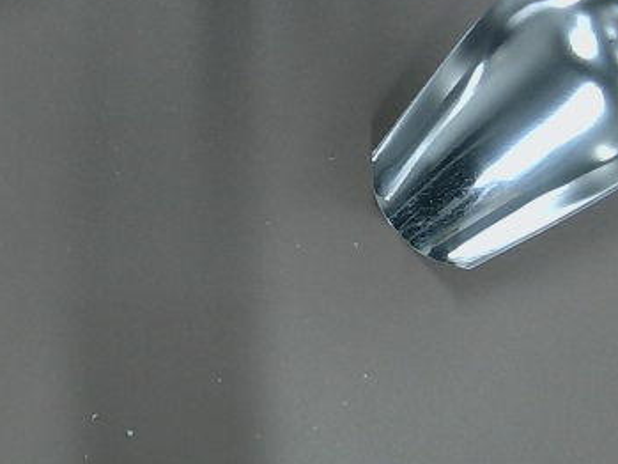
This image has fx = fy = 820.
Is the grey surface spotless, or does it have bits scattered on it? Scattered with tiny bits
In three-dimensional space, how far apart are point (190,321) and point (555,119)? 0.195 metres
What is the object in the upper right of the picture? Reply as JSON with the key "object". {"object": "metal scoop"}
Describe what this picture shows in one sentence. A shiny metal scoop extends over a plain grey surface dotted with a few tiny pale specks.
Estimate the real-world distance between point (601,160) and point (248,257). 0.168 metres
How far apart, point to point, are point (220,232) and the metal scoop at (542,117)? 0.159 metres
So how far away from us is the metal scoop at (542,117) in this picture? 0.372 metres
